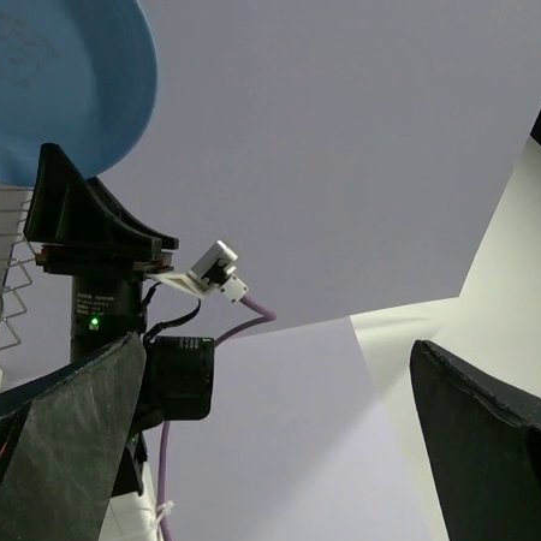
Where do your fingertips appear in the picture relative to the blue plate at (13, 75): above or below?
below
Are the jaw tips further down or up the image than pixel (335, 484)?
up
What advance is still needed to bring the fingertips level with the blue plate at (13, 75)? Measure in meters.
0.249
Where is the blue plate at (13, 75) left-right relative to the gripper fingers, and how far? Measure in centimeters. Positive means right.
-19.9
